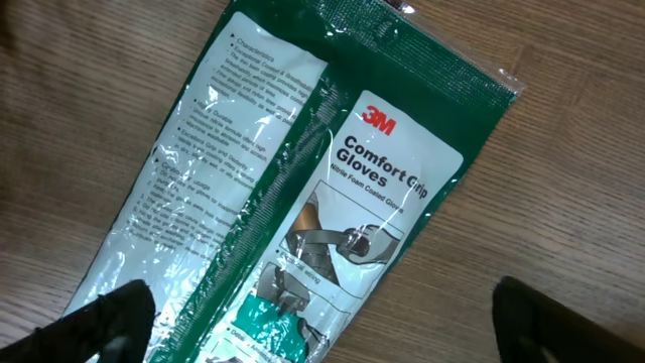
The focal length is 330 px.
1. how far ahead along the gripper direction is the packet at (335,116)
About 8.0 cm along the axis.
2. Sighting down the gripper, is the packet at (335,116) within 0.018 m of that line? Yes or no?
No
